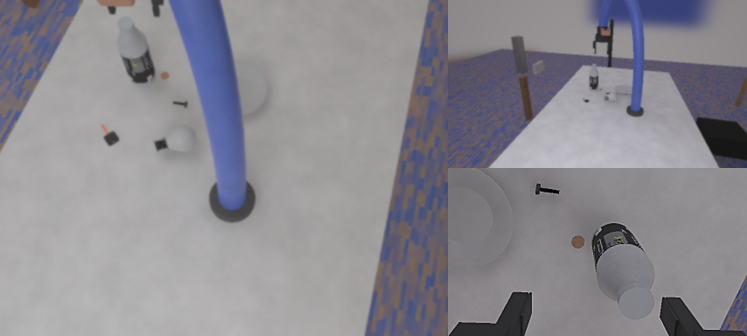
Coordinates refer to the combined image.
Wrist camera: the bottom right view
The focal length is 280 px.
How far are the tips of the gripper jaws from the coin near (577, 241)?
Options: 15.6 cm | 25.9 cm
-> 25.9 cm
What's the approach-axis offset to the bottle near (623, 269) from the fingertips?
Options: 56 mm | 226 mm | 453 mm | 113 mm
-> 113 mm
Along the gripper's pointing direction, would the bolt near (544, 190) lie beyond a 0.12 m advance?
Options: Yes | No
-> Yes
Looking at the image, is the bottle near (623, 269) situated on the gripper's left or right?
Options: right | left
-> right
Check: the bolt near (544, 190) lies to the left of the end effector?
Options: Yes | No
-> Yes
